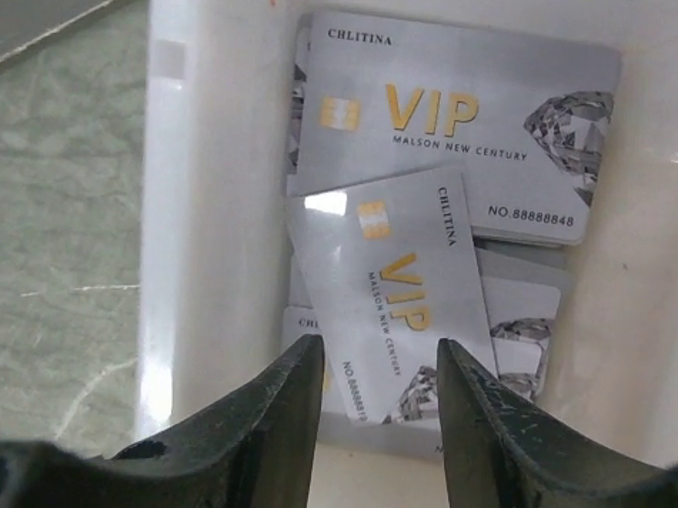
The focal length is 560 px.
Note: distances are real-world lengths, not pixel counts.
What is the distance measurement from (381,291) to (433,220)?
2.8 cm

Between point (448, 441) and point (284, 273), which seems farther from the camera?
point (284, 273)

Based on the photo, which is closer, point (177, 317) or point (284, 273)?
point (177, 317)

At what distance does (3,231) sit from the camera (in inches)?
8.49

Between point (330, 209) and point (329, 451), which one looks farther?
point (329, 451)

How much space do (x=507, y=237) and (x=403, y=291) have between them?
1.41 inches

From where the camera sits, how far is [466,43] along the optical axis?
6.04 inches

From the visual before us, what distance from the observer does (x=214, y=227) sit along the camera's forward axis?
133 millimetres

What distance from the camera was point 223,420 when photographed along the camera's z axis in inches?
3.47

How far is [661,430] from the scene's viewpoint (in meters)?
0.109

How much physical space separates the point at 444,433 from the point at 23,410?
0.185 metres

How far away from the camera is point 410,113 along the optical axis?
160mm

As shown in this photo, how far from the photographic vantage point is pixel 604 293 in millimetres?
153

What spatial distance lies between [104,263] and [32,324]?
0.041 metres

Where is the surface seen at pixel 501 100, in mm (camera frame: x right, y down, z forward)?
(46, -43, 155)

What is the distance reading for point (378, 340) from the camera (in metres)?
0.183

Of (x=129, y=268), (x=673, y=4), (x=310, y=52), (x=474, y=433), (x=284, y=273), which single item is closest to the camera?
(x=474, y=433)

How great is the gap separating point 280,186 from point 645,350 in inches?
4.35

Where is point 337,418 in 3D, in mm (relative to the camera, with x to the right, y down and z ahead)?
(0, 58, 193)

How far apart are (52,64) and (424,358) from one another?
0.526 ft

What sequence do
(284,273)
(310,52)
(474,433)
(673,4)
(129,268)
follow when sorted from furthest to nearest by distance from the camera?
(129,268) > (284,273) > (310,52) > (673,4) > (474,433)

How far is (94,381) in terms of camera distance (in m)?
0.222

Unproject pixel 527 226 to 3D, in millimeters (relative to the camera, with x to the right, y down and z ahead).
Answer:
(55, -8, 161)
